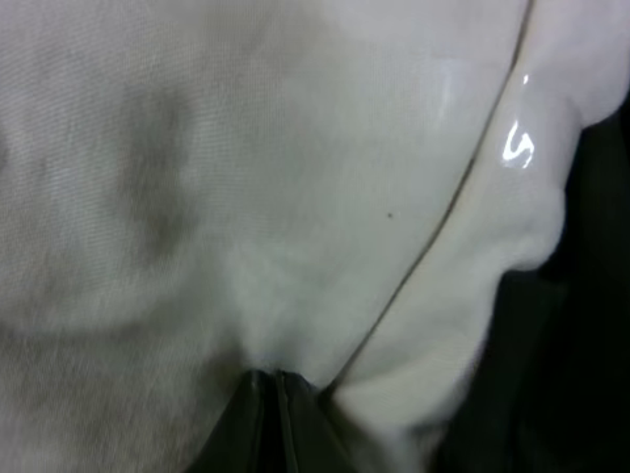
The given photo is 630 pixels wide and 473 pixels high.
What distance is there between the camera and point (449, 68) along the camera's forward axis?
3.76 inches

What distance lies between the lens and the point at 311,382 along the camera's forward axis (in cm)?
9.1

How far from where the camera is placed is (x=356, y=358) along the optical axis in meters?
0.093

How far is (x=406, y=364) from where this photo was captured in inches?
3.64

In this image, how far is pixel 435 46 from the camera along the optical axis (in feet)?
0.313

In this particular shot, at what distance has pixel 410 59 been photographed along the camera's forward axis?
0.309ft

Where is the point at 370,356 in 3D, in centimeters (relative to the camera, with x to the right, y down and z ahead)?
(1.2, 2.6, 9.3)

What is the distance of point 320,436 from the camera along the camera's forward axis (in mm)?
64

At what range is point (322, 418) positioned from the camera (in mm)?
71

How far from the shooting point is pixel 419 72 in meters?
0.094
